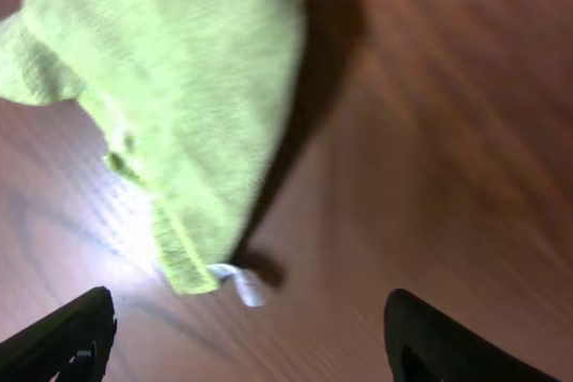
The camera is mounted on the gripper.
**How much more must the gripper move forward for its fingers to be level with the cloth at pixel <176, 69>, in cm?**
Approx. 11.1 centimetres.

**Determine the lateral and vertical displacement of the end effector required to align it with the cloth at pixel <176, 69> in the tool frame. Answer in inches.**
Go 1.4 inches left and 2.1 inches up.

